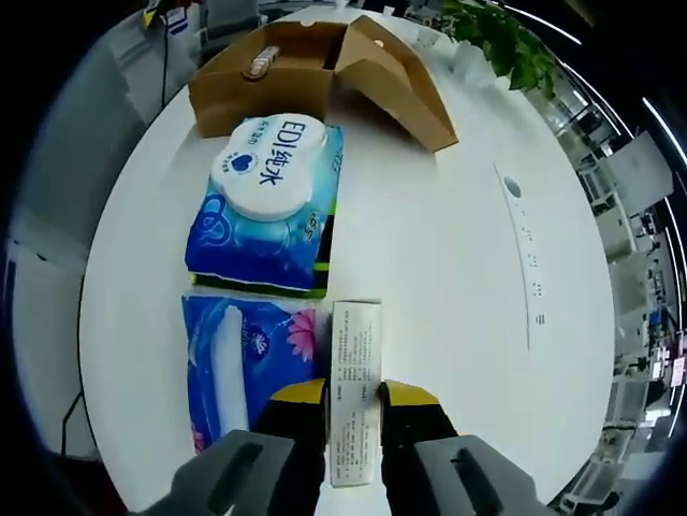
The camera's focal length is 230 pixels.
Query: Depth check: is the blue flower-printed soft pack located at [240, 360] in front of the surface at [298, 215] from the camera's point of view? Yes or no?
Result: Yes
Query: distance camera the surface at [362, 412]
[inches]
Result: 4.0 in
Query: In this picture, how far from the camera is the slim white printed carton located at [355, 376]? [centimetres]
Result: 11.0 cm
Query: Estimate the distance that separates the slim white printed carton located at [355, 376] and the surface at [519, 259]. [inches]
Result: 10.7 in
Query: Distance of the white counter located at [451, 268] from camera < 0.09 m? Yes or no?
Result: No
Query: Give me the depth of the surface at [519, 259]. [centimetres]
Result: 24.9 cm
